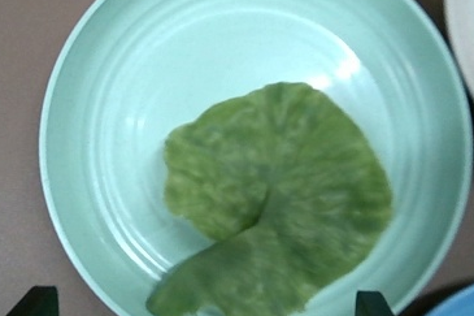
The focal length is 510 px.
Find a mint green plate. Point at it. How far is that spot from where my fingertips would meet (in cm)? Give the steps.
Where the fingertips would meet: at (207, 314), depth ≈ 16.4 cm
Mint green plate: at (227, 14), depth ≈ 26.0 cm
Ahead = object depth − fingertip depth = 26.0 − 16.4 = 9.6 cm
Right of the fingertips ≈ 0.5 cm
Down from the fingertips ≈ -11.8 cm
Straight-line distance = √(ahead² + right² + down²) = √(9.6² + 0.5² + (-11.8)²) = 15.2 cm
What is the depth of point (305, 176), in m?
0.250
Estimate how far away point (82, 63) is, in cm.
23.7
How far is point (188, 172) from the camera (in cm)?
23.6
